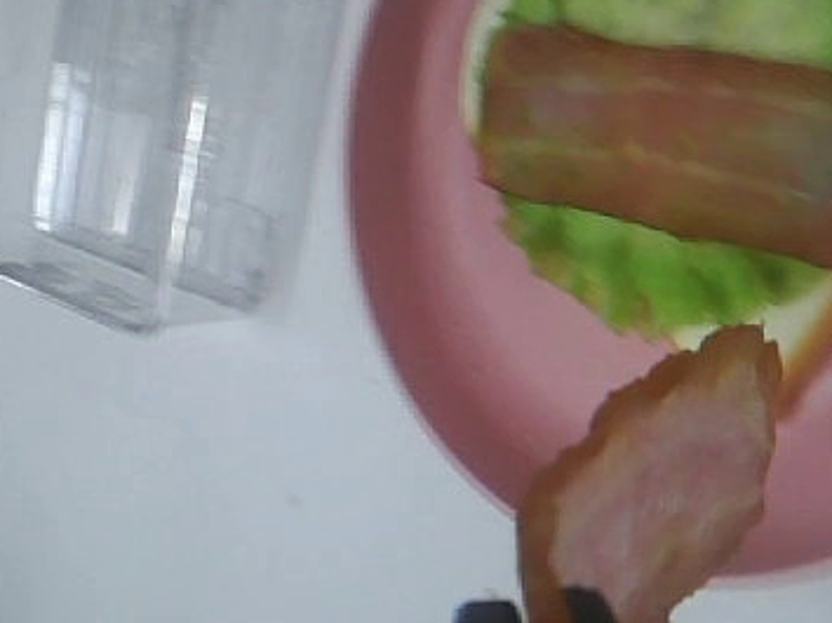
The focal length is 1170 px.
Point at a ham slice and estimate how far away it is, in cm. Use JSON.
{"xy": [830, 170], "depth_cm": 26.3}
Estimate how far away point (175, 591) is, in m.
0.42
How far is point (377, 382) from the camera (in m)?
0.37
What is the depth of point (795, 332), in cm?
27.7
